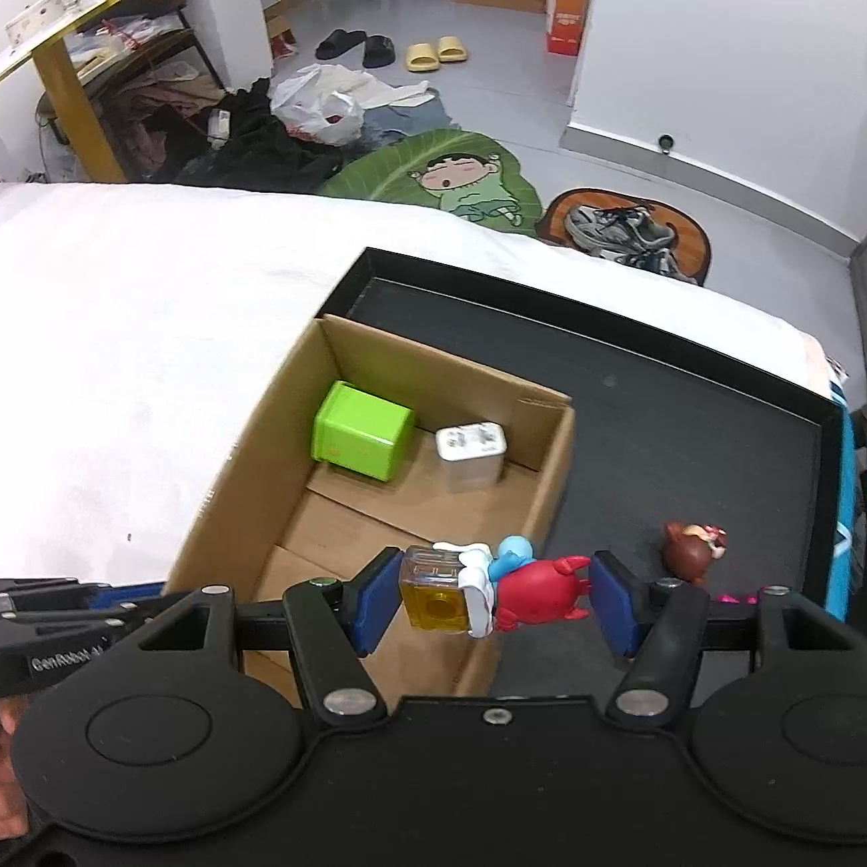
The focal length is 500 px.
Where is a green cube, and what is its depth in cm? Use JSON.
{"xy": [363, 431], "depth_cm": 28.2}
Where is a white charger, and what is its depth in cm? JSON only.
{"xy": [470, 449], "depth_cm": 28.5}
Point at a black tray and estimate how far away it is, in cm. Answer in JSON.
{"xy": [685, 431], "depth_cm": 35.2}
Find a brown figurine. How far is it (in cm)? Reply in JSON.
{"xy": [689, 549], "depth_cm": 28.8}
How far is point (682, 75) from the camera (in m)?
0.910
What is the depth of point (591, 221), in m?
0.972
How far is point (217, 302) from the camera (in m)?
0.386
